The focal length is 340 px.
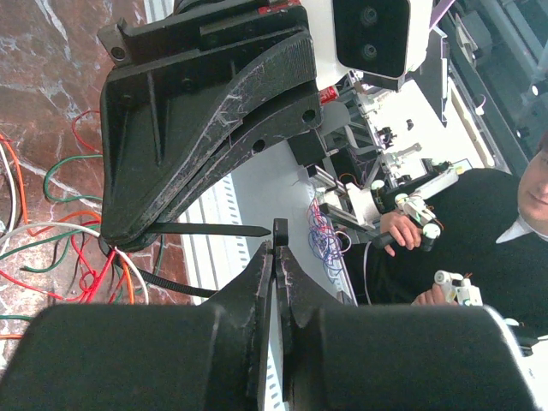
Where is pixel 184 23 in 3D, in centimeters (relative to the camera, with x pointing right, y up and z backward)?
(-4.2, 8.5, -15.4)

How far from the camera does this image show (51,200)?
266 millimetres

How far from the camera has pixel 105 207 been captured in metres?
0.130

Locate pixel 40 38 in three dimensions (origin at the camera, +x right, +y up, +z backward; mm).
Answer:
(-222, 160, -313)

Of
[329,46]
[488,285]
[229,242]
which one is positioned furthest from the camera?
[488,285]

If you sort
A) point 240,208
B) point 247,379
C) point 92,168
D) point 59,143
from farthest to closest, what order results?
point 240,208 → point 92,168 → point 59,143 → point 247,379

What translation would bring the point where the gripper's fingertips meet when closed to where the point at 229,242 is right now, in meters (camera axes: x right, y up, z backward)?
(-0.056, -0.031, -0.304)

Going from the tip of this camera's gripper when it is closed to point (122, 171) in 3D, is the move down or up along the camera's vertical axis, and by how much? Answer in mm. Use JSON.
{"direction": "up", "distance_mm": 33}

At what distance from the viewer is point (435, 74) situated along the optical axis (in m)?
0.678

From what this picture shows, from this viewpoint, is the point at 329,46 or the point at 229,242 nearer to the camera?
the point at 329,46

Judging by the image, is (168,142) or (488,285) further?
(488,285)

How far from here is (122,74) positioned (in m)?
0.154

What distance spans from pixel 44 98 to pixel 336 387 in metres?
0.356

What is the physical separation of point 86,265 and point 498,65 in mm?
4950

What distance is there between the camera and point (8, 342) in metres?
0.210

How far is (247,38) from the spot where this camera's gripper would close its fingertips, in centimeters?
9.5

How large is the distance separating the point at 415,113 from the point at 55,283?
367.8cm

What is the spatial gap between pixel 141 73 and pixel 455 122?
3.662m

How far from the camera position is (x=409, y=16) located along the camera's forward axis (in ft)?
0.481

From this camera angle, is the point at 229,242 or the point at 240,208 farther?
the point at 240,208

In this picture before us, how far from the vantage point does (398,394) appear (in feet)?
0.096

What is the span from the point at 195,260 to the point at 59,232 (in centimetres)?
15.3

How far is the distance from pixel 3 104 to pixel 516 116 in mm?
4874

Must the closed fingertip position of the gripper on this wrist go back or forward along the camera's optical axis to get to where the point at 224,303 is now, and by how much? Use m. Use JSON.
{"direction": "back", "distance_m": 0.069}

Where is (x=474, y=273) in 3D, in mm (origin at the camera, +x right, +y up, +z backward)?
(473, -158, -787)

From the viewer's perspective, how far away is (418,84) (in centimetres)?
85.4

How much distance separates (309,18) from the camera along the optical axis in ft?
0.534
